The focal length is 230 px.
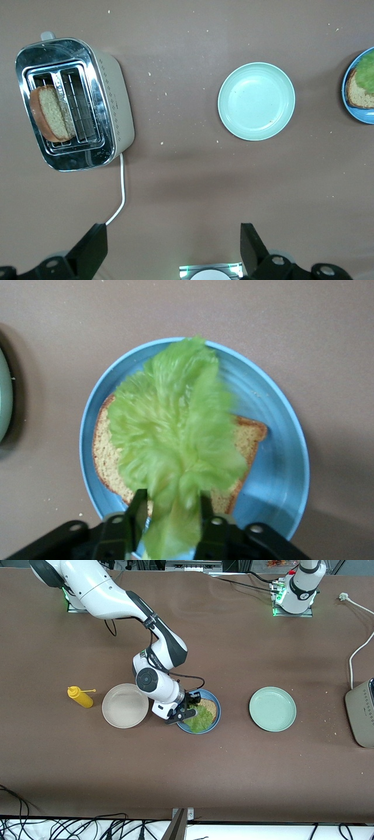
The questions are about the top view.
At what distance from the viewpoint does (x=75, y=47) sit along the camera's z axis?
40.1 cm

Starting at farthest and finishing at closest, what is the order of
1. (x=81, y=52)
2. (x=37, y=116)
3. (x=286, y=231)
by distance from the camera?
(x=286, y=231)
(x=81, y=52)
(x=37, y=116)

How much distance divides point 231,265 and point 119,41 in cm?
72.1

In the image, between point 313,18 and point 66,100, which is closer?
point 66,100

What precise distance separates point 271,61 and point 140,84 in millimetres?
344

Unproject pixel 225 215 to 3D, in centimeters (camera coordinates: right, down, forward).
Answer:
(10.9, 21.4, 66.5)

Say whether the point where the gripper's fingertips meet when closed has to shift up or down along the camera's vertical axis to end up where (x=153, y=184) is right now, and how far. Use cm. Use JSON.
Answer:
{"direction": "down", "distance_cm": 5.8}

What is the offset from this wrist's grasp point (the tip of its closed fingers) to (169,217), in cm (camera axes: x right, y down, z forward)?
(-4.6, 15.9, 50.3)

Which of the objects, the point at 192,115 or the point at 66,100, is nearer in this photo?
the point at 66,100

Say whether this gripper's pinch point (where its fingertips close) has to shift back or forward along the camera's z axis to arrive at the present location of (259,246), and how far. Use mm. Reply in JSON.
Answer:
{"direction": "back", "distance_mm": 47}

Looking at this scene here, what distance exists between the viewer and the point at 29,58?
1.323 feet

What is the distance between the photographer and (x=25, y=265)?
0.704 m

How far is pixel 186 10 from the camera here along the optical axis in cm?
55.4

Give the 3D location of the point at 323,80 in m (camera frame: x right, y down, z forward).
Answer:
(0.350, -0.163, 0.587)

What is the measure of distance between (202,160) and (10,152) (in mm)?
539

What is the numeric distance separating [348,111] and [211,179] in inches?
16.23

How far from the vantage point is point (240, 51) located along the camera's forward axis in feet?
1.880

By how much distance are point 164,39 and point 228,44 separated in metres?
0.161

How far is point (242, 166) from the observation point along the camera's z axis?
2.082ft

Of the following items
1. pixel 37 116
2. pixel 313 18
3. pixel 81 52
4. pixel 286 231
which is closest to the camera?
pixel 37 116

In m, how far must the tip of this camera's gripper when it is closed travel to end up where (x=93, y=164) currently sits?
0.335

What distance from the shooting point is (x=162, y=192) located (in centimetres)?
65.1

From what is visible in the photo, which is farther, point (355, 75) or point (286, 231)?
point (286, 231)

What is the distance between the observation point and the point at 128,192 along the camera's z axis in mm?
652

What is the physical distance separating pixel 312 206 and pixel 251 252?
25.24 inches

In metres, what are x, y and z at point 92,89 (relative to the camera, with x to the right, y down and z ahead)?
(-0.178, -0.099, 0.415)

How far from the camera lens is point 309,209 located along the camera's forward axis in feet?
2.166
